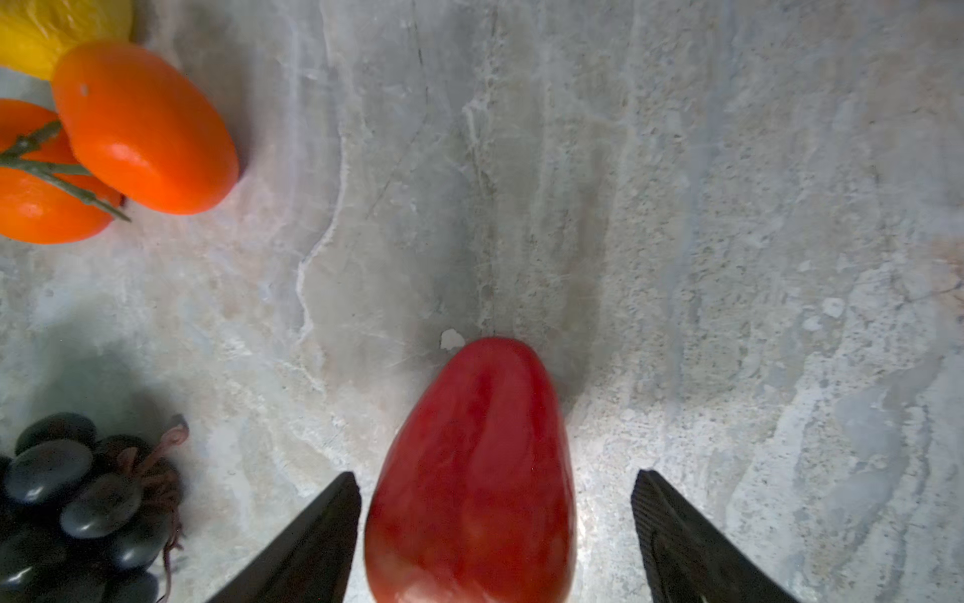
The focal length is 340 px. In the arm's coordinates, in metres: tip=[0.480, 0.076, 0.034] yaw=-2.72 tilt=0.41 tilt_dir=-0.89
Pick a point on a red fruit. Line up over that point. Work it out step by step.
Red fruit: pixel (470, 528)
Spot straight below the gripper: (493, 491)
Offset right in the picture ≈ -0.004 m
Offset up in the picture ≈ 0.003 m
Picture right, in the arm's axes = (cos(yaw), sin(yaw)) = (cos(-2.72), sin(-2.72)) = (-0.912, -0.409)
Picture up, in the arm's axes = (-sin(yaw), cos(yaw)) = (0.409, -0.912)
Move = offset right × picture right + offset up × picture up = -0.004 × (-0.912, -0.409) + 0.003 × (0.409, -0.912) = (0.005, -0.001) m
Goal = tip + move = (0.480, 0.076) + (0.005, -0.001) = (0.485, 0.075) m
Length of the move = √(0.005² + (-0.001)²) = 0.005 m
Lined up before moving (within 0.02 m)? 0.005 < 0.02, so yes
